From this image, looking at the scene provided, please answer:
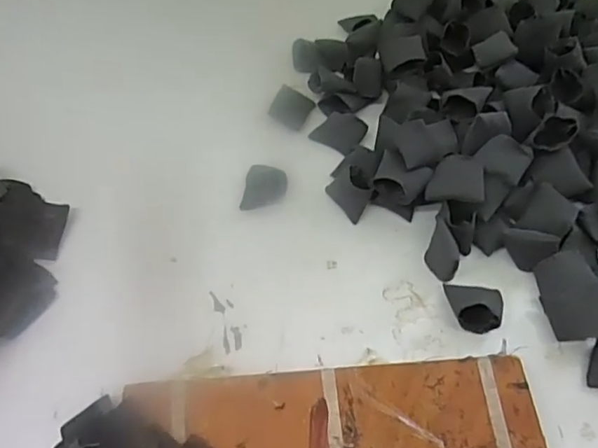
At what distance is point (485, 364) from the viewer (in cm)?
38.2

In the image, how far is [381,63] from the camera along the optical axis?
51.8cm

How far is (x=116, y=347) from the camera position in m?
0.394

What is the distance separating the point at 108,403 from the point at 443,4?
0.487 m

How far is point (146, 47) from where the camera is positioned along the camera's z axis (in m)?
0.625

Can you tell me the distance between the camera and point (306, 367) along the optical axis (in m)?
0.388

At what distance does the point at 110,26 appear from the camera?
2.039 feet

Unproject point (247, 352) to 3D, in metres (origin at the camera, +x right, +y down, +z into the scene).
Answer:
(-0.037, 0.093, 0.394)

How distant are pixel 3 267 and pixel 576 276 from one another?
428 millimetres

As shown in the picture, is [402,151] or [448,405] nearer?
[448,405]

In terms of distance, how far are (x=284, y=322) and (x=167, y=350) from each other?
0.284 ft

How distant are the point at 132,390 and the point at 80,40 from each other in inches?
16.27

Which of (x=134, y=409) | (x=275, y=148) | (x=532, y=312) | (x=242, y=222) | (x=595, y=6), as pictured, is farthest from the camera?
(x=595, y=6)

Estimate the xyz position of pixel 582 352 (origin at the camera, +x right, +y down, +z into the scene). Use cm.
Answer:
(20.5, 9.3, 39.6)

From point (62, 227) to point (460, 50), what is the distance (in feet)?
1.306

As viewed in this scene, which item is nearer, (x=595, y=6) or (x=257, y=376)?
(x=257, y=376)

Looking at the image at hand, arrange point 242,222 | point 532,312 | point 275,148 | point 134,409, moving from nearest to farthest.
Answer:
point 134,409 → point 532,312 → point 242,222 → point 275,148

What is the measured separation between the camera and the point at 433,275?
1.410ft

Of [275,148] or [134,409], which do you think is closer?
[134,409]

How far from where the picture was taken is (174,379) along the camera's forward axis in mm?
372

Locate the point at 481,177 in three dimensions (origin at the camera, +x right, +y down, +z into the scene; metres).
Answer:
(0.142, -0.036, 0.426)

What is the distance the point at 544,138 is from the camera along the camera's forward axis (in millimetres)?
437

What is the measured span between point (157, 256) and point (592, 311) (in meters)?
0.329
